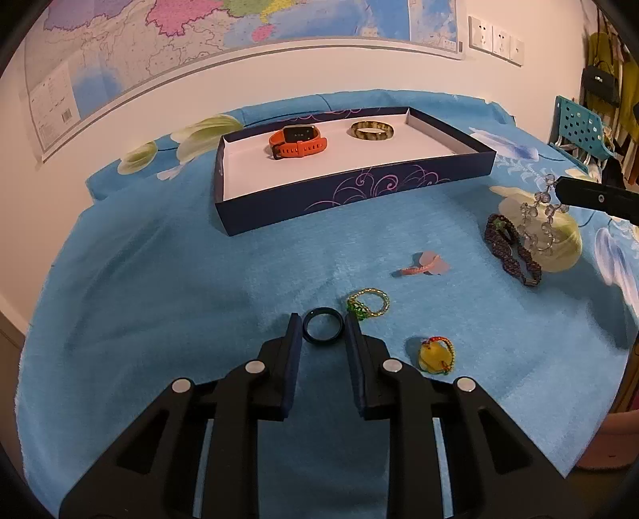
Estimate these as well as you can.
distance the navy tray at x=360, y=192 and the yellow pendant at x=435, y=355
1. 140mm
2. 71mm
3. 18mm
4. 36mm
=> 1
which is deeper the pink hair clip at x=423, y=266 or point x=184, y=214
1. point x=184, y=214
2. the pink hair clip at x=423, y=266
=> 1
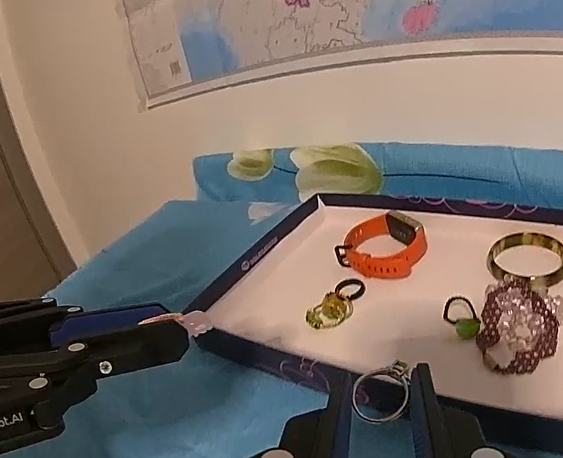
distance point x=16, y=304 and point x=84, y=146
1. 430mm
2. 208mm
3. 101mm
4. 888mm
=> 4
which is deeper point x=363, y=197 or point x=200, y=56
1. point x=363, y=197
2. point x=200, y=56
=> 2
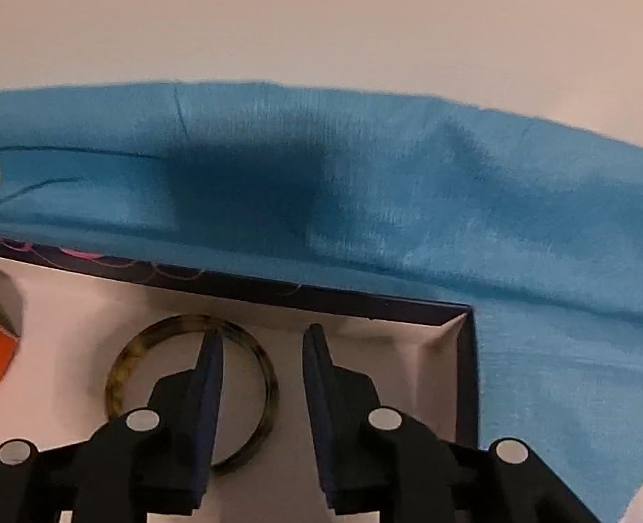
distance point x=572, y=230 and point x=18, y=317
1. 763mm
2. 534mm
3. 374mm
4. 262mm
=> 4
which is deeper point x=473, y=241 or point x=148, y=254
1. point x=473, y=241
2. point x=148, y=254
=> 1
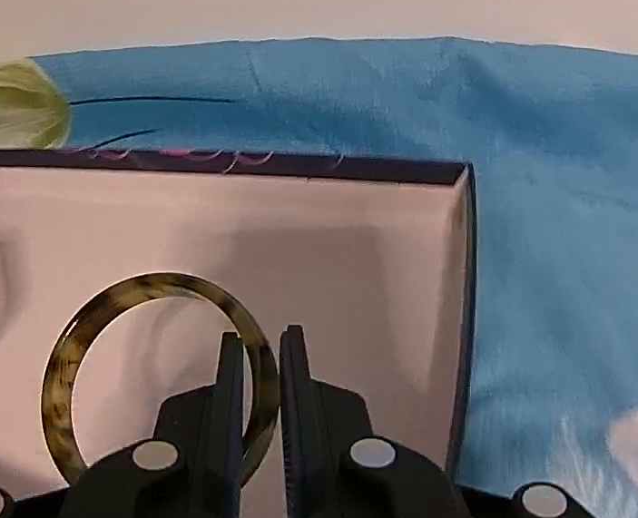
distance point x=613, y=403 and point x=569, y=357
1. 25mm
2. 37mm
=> 1
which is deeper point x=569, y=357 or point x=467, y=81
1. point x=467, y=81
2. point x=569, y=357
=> 1
